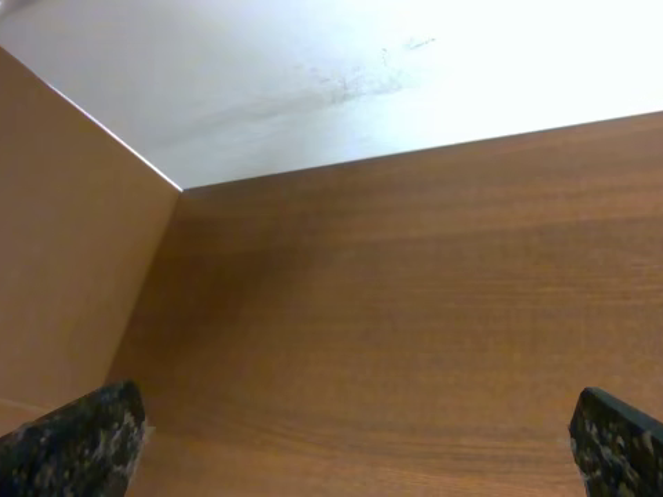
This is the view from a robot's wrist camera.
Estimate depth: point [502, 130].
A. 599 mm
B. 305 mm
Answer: A
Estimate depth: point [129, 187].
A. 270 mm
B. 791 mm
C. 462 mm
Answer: B
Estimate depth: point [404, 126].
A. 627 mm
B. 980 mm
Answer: A
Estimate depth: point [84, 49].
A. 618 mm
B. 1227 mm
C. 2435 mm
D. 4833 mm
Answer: A
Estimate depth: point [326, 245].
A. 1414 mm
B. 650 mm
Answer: B
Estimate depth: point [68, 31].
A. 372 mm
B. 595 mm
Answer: B
